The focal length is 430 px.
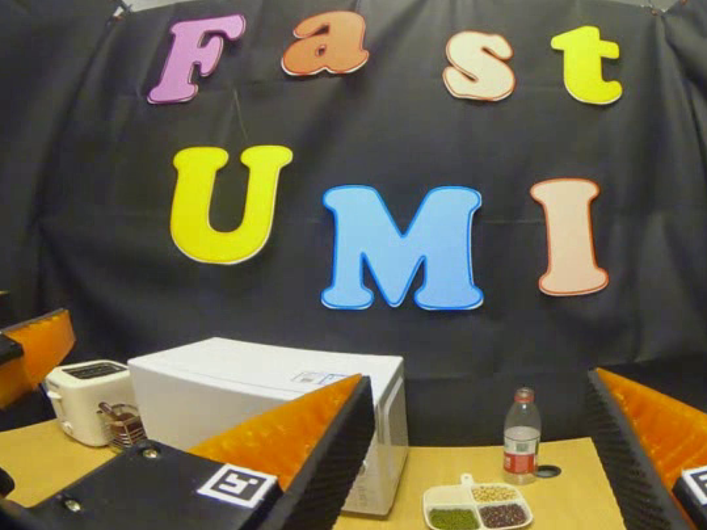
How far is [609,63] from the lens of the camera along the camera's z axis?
0.81 meters

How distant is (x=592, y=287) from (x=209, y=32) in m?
1.29

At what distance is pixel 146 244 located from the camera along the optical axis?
0.99 m

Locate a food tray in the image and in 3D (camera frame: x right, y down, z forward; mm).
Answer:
(479, 507), at (157, 442, 544)

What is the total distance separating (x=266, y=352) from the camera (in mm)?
836

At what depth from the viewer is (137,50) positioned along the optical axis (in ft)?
3.50

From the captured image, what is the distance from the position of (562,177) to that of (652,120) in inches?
12.46

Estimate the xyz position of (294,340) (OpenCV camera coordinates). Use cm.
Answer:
(-13.7, 19.0, 92.0)

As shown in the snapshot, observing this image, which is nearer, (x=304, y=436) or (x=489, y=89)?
(x=304, y=436)

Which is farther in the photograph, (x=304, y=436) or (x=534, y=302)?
(x=534, y=302)

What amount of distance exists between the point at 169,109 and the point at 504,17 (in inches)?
37.88

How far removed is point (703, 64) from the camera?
62.2 cm

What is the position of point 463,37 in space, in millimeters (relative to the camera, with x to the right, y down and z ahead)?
(250, -656, 895)

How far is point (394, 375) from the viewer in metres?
0.71

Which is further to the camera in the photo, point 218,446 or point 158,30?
point 158,30

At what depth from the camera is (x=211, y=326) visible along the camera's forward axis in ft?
3.14

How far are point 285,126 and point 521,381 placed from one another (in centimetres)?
84.8

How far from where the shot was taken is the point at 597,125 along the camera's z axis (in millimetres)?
818
